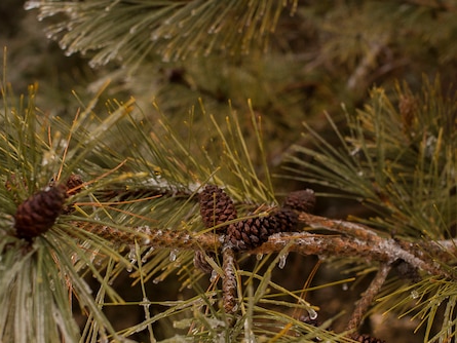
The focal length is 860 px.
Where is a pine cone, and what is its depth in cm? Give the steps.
Pixel: (260, 228)
Opposite edges: (229, 239), (297, 215)
Size in pixels = √((297 - 229)² + (239 - 215)²) = 72 px
Real size ≈ 5.1 cm
Distance from the camera = focal length · real size / size in pixels = 860 · 5.1 / 72 = 60.9 cm
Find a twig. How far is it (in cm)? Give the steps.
Pixel: (368, 297)
Opposite edges: (348, 331), (388, 263)
Size in pixels = √((388 - 348)² + (331 - 263)²) = 79 px
Real size ≈ 6.0 cm
Distance from the camera = focal length · real size / size in pixels = 860 · 6.0 / 79 = 65.3 cm
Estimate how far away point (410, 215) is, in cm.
76.8
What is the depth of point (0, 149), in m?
0.579
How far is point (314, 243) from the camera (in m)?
0.629
